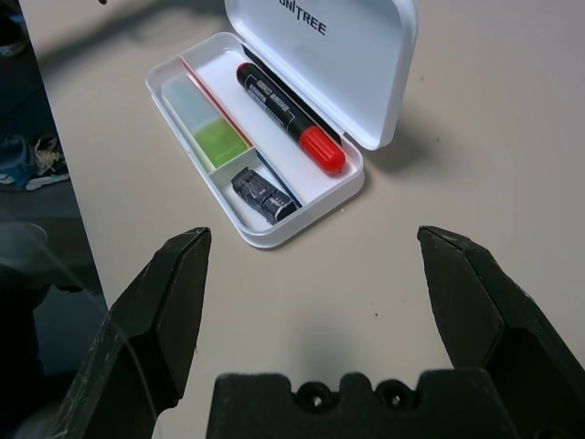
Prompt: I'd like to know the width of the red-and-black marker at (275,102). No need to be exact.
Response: About 17 mm

